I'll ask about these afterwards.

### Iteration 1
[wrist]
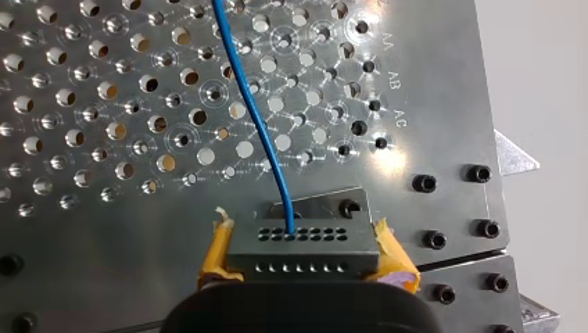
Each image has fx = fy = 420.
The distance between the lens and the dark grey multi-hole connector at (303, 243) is twelve centimetres.

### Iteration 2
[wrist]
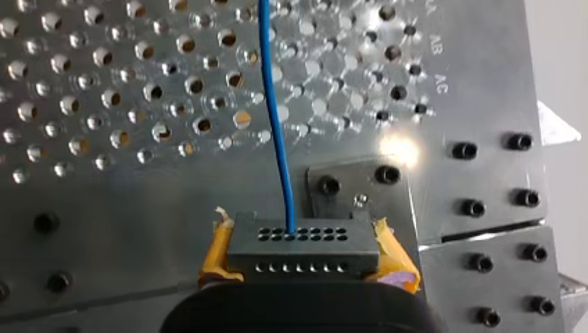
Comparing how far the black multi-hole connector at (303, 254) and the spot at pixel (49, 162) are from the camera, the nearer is the black multi-hole connector at (303, 254).
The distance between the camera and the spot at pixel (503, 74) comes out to twenty-two centimetres.
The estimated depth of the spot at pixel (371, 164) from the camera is twenty-one centimetres.

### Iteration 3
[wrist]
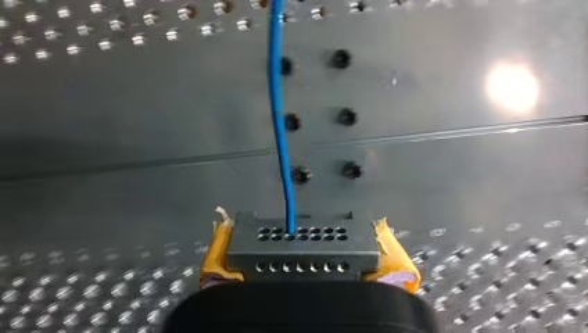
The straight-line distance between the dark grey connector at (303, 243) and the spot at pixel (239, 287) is four centimetres.
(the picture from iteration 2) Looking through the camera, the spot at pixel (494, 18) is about twenty-one centimetres away.
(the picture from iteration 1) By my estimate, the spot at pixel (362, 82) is twenty-two centimetres from the camera.

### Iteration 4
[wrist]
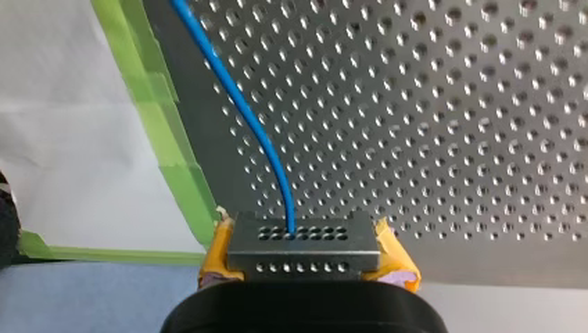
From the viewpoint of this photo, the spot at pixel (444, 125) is thirty centimetres away.
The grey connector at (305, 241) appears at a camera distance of twelve centimetres.

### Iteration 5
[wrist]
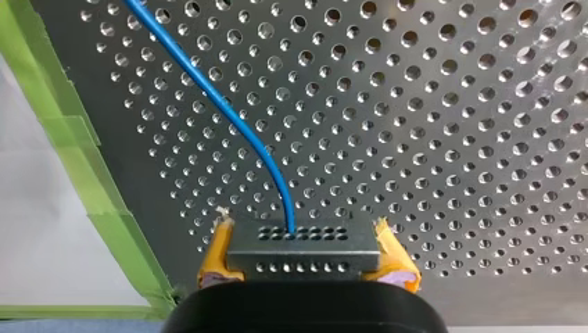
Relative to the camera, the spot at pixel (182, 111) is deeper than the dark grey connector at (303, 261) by seventeen centimetres.

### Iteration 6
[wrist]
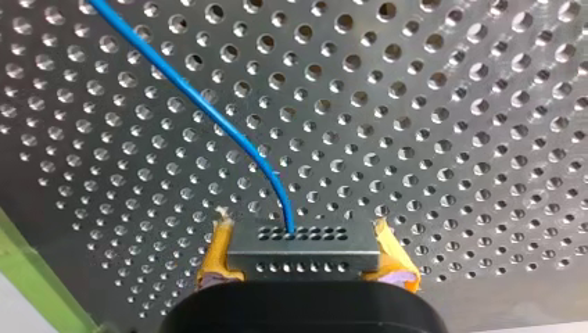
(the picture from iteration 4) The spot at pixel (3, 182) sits fifty-two centimetres from the camera.
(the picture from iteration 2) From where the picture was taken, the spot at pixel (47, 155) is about twenty centimetres away.
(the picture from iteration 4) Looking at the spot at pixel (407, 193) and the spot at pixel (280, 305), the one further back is the spot at pixel (407, 193).
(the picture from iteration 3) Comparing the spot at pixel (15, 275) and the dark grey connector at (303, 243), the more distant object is the spot at pixel (15, 275).
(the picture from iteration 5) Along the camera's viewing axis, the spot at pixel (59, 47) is twenty-eight centimetres out.
